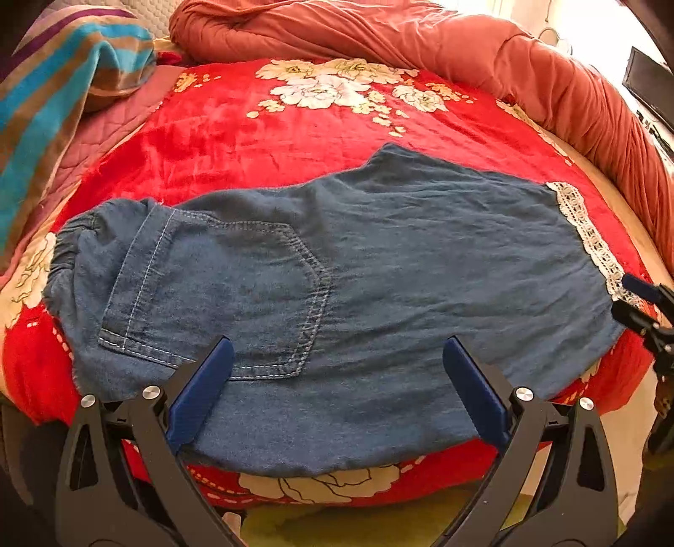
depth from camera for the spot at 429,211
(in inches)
7.3 in.
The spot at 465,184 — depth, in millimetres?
208 mm.
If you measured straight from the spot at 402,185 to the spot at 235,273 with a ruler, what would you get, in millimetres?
145 mm.
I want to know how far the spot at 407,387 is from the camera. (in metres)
0.115 m.
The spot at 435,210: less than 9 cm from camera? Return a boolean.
False
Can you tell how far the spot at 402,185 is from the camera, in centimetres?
20.1 cm.
